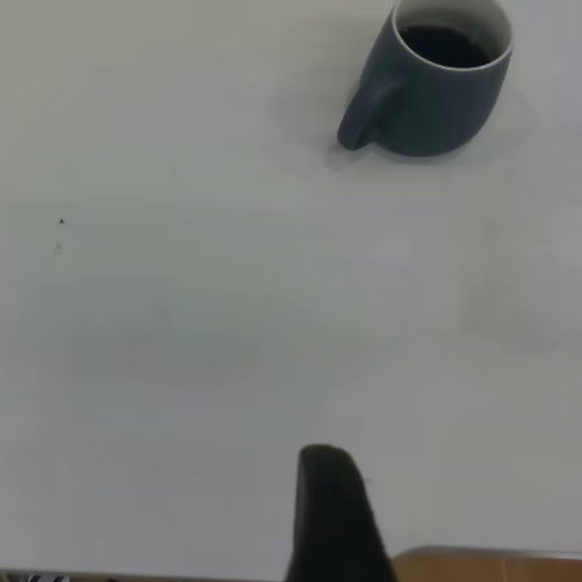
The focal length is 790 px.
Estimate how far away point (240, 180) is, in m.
0.570
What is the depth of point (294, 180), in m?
0.570
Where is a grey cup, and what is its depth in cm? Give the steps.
Position in the image: (430, 78)
Edge pixels: (370, 53), (494, 106)
Span in the image = sqrt((494 - 370)**2 + (106 - 53)**2) = 135 px
Actual span ~ 9.3 cm
Depth = focal length * actual span / span in the image = 790 * 9.3 / 135 = 54.4 cm
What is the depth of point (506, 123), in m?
0.593
